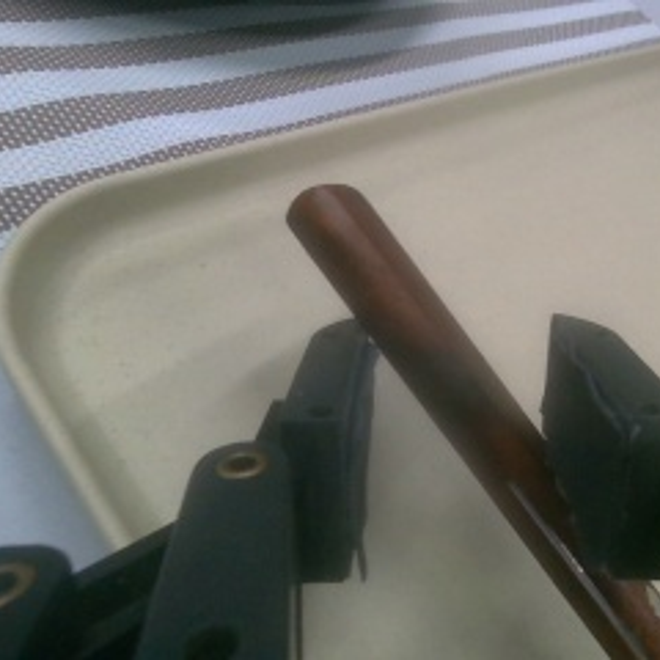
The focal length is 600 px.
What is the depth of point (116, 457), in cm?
10.6
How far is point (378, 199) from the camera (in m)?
0.167
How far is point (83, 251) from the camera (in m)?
0.124
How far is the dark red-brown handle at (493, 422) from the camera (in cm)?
8.9
